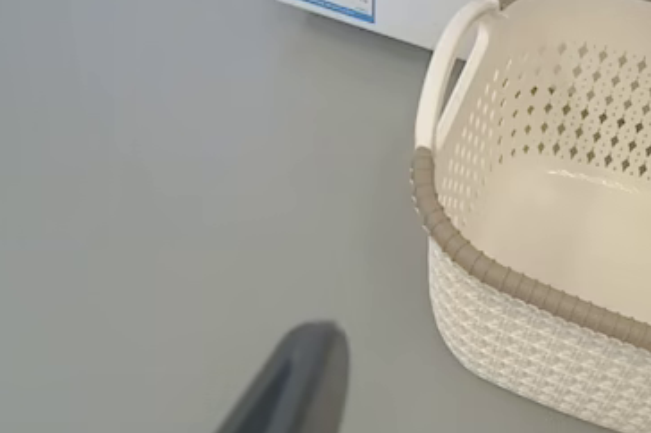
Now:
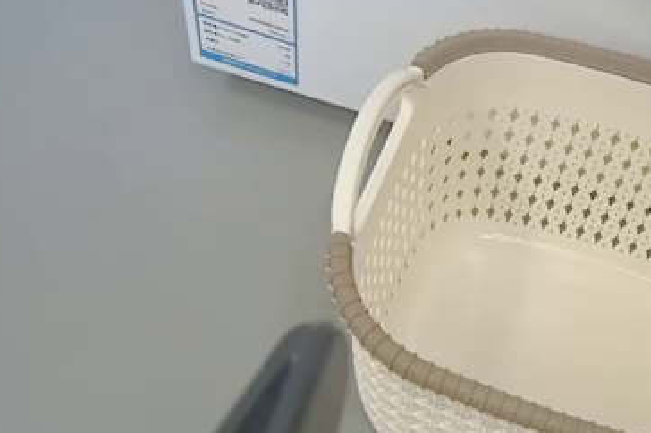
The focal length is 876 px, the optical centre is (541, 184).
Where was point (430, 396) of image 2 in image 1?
[507, 303]
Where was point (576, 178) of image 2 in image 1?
[641, 115]
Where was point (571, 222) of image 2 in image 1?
[634, 160]
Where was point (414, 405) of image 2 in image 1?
[488, 314]
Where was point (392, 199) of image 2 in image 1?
[467, 127]
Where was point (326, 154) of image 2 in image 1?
[402, 90]
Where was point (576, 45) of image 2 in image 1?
out of view
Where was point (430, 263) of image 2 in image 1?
[498, 195]
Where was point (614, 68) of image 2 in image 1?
out of view
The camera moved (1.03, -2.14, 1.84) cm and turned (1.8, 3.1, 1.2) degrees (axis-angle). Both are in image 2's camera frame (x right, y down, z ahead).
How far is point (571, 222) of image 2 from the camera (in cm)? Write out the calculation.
Same point in image 1: (634, 160)
Lens distortion: small
With the camera's turn undone = (634, 160) rotated by (-1.8, -3.1, -1.2) degrees = (586, 186)
Disparity in y = 186 − 222 = -36 px
Pixels from centre = 186 − 184 = 2 px
Depth = (focal length × move down − pixels from centre × move ahead) / disparity = (876 × (-2.14) − 2 × 1.84) / (-36) = (-1874.64 − 3.68) / (-36) = -1878.32 / (-36) = 52.2 cm
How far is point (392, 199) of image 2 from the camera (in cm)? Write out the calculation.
Same point in image 1: (467, 127)
Lens distortion: small
With the camera's turn undone = (467, 127) rotated by (-1.8, -3.1, -1.2) degrees = (418, 156)
Disparity in y = 156 − 199 = -43 px
Pixels from centre = 156 − 184 = -28 px
Depth = (focal length × move down − pixels from centre × move ahead) / disparity = (876 × (-2.14) − (-28) × 1.84) / (-43) = (-1874.64 − (-51.52)) / (-43) = -1823.12 / (-43) = 42.4 cm
